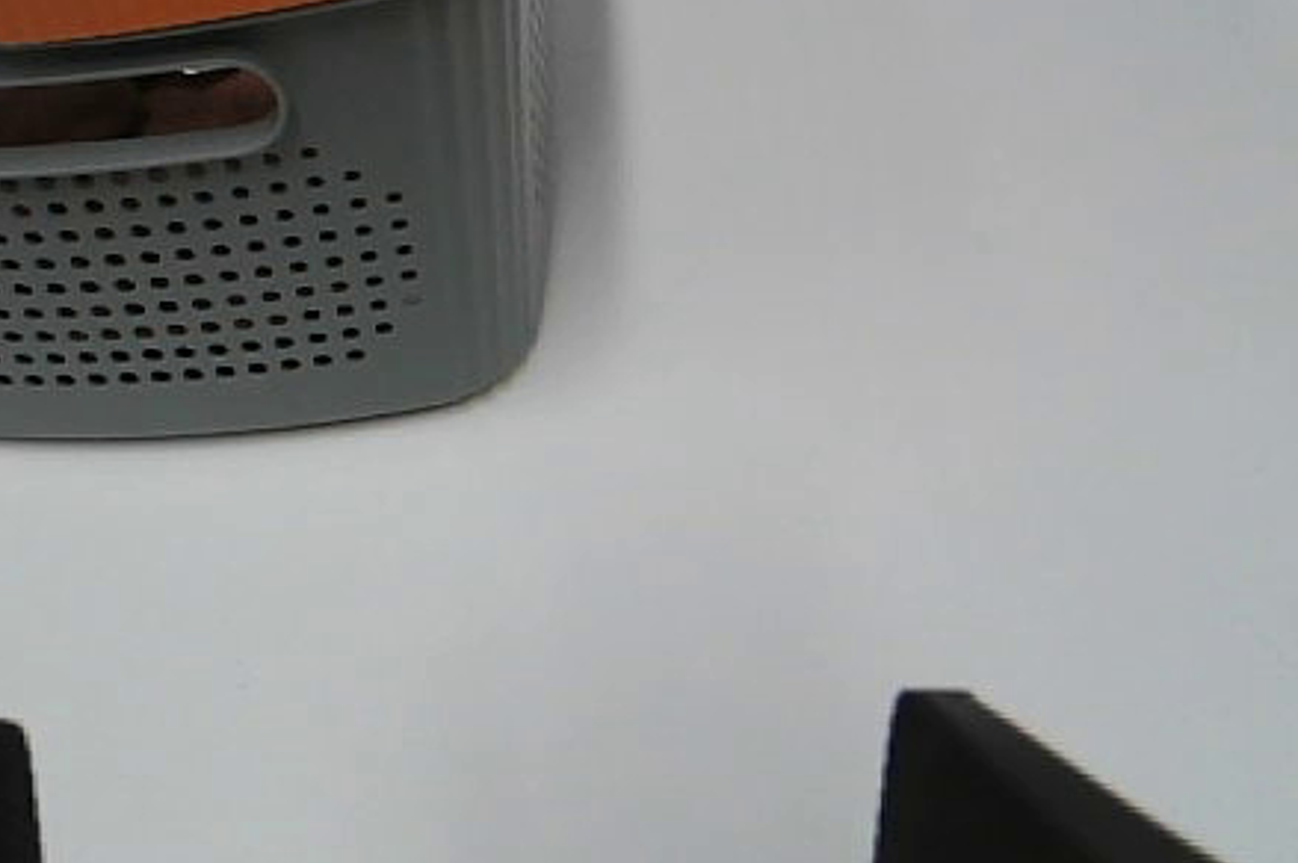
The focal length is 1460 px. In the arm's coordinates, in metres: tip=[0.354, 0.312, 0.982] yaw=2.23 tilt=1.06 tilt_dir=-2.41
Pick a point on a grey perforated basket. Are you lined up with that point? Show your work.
Grey perforated basket: pixel (181, 282)
Going straight down, the gripper lands: below the image
Error right in the image ≈ -0.095 m
Error up in the image ≈ 0.247 m
Image right, in the arm's axes = (cos(yaw), sin(yaw)) = (cos(2.23), sin(2.23)) = (-0.612, 0.790)
Image up, in the arm's axes = (-sin(yaw), cos(yaw)) = (-0.790, -0.612)
Move = error right × image right + error up × image up = -0.095 × (-0.612, 0.790) + 0.247 × (-0.790, -0.612) = (-0.137, -0.226) m
New position = tip + move = (0.354, 0.312) + (-0.137, -0.226) = (0.217, 0.086) m
Distance to move = √((-0.137)² + (-0.226)²) = 0.264 m
Lined up (within 0.02 m)? 0.264 ≥ 0.02, so no
